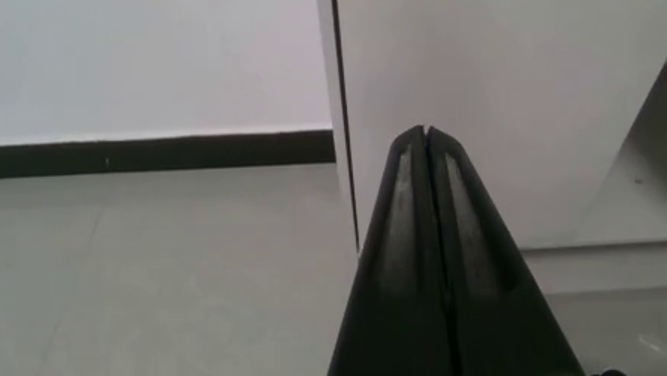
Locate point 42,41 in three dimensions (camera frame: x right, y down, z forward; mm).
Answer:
(-330, -169, 585)

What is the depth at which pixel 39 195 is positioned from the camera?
0.725 m

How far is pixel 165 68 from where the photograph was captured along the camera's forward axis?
0.607 meters

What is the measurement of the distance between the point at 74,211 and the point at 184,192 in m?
0.148

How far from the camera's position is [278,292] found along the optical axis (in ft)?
2.007

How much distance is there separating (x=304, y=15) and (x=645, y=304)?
53.1 cm

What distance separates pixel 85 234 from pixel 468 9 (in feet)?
1.956

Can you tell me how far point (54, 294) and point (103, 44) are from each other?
0.311 m

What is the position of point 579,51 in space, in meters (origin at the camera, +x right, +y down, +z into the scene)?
(0.159, -0.088, 0.296)

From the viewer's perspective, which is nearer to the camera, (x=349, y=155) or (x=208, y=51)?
(x=349, y=155)

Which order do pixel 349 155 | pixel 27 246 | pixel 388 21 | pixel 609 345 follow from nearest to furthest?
pixel 388 21, pixel 349 155, pixel 609 345, pixel 27 246

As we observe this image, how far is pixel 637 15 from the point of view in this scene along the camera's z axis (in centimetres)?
27.6

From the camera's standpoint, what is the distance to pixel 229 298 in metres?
0.614

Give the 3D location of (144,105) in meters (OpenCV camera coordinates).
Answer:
(-0.241, -0.107, 0.651)

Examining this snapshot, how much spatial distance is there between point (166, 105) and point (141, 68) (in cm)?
5.9

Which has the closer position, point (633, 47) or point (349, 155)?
point (633, 47)

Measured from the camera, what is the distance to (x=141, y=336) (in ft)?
1.971

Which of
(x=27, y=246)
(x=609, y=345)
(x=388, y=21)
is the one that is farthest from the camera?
(x=27, y=246)

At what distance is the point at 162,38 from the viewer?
22.71 inches

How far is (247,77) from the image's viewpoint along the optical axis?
0.612 meters

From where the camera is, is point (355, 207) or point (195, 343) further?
point (195, 343)

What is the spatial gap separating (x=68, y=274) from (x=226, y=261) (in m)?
0.199

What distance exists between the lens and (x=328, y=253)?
63.3cm
